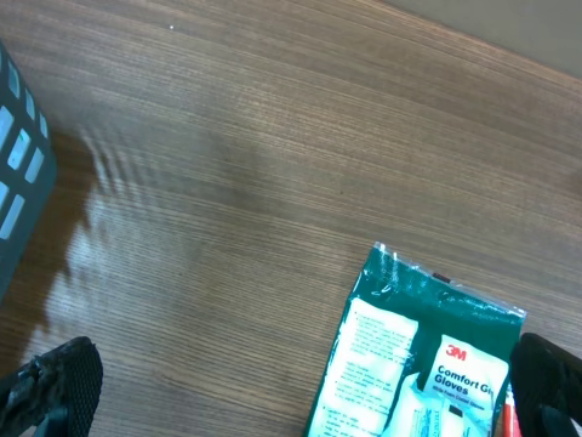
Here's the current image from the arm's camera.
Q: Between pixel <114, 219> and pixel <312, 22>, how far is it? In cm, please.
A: approx 25.3 cm
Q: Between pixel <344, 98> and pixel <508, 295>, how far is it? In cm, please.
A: approx 22.1 cm
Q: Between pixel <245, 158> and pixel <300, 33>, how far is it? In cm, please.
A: approx 14.0 cm
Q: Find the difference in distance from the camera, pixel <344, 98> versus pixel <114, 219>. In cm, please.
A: Around 5.7 cm, I think.
